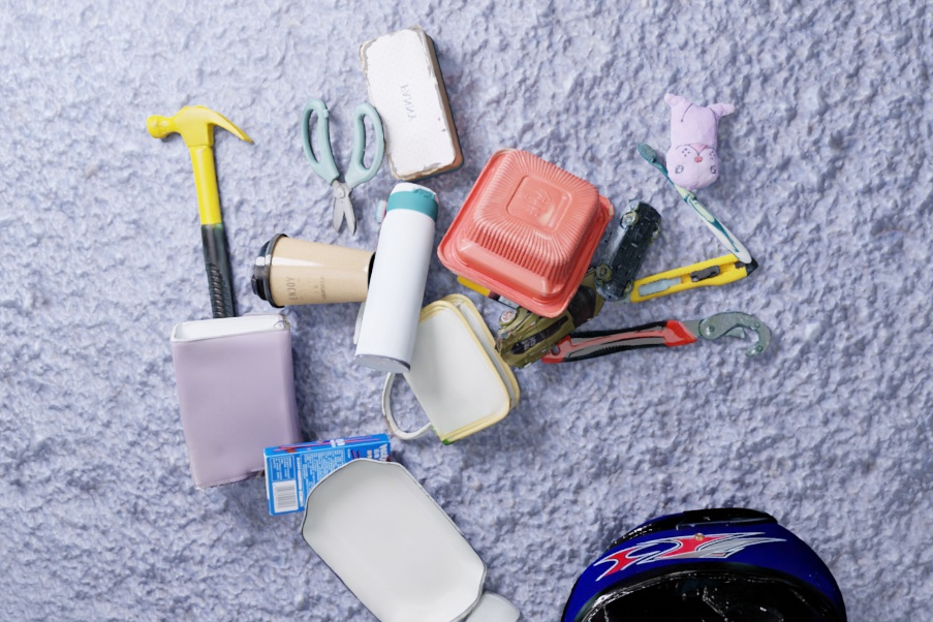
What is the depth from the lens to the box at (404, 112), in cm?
112.9
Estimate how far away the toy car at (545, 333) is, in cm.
112.6
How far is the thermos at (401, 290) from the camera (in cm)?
112.3
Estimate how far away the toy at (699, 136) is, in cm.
108.8
